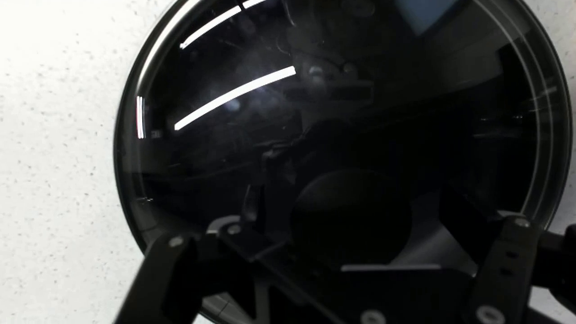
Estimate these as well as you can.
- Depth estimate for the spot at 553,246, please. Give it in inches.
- 4.2 in
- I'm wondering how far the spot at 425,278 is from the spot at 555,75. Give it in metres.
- 0.177 m
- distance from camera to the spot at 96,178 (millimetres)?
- 279 mm
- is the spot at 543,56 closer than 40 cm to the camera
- yep
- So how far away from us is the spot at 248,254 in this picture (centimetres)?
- 9.9 cm
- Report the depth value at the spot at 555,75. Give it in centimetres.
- 19.2 cm
